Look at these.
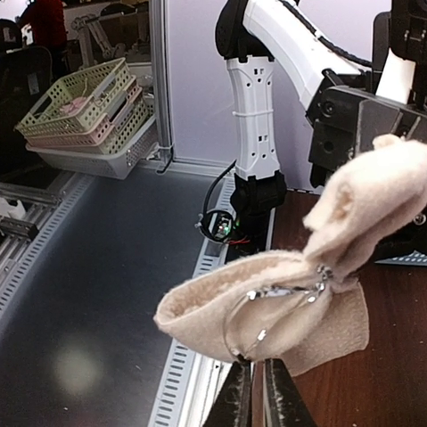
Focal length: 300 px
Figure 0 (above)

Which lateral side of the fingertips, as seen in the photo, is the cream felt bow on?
Right
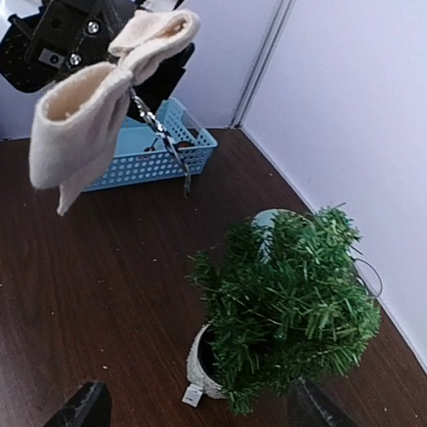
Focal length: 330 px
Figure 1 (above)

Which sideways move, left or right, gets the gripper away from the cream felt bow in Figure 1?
Right
